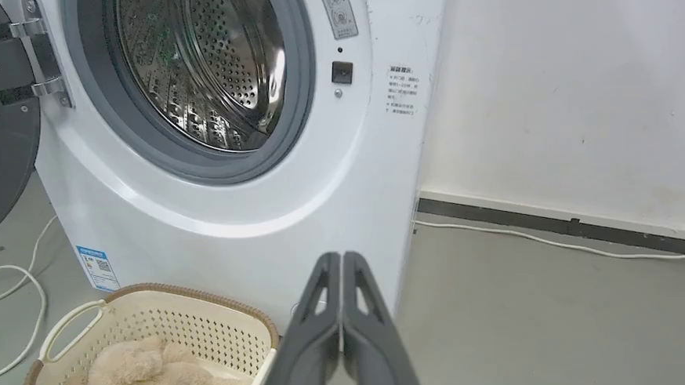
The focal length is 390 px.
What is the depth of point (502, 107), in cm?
87.6
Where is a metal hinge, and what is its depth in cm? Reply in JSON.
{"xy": [29, 30], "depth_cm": 48.0}
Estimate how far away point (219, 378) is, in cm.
58.3
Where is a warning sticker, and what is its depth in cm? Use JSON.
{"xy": [405, 82], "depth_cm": 38.5}
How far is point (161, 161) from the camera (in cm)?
56.1
